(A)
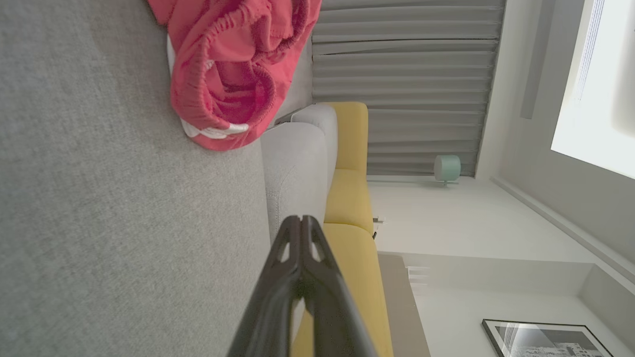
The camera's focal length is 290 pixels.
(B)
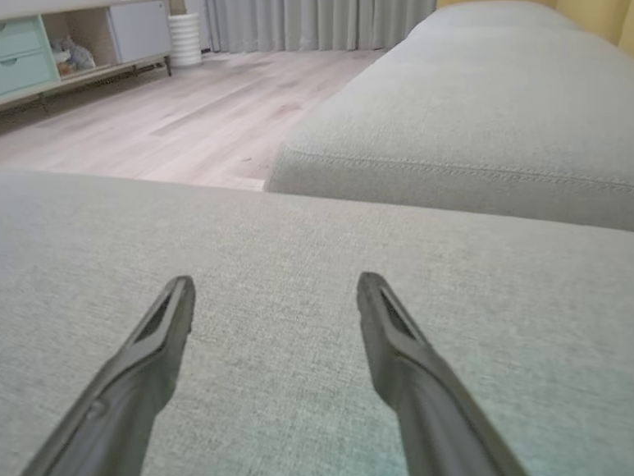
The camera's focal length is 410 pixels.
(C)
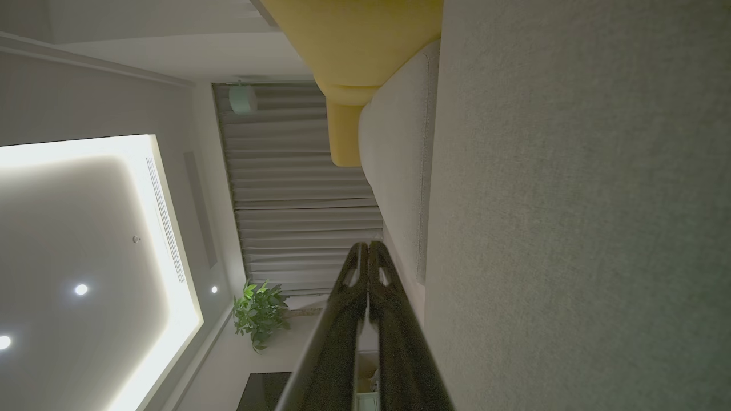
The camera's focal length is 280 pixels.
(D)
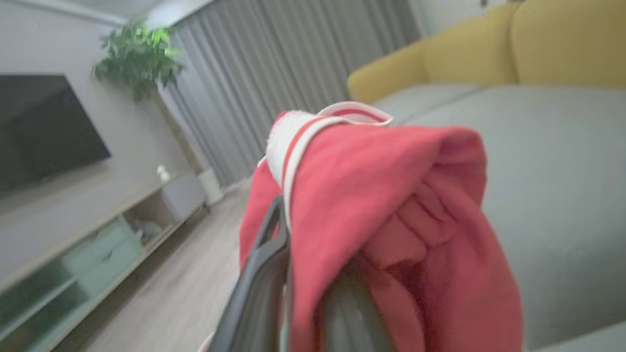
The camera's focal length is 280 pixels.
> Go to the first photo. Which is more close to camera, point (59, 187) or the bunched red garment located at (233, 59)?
point (59, 187)
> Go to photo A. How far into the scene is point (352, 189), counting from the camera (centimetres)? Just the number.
238
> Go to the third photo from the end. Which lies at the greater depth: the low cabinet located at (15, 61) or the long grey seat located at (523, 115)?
low cabinet
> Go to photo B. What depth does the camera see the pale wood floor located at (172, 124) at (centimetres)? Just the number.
182
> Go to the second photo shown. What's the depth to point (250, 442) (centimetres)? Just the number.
12
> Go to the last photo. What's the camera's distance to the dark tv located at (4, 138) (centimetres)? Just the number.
149
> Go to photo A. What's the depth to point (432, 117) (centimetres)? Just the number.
361
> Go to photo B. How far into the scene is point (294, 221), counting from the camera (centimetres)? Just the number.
26
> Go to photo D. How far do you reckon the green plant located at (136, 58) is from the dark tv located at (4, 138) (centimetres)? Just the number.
132
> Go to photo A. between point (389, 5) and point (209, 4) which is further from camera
point (389, 5)
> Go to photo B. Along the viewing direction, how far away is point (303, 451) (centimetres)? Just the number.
12
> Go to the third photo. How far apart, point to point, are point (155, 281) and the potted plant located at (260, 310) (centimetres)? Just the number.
112
